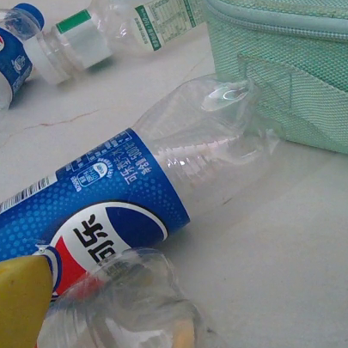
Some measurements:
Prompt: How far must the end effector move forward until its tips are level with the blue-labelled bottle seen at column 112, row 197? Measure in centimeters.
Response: 4.9 cm

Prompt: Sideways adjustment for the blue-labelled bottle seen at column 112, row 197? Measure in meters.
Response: 0.044 m left

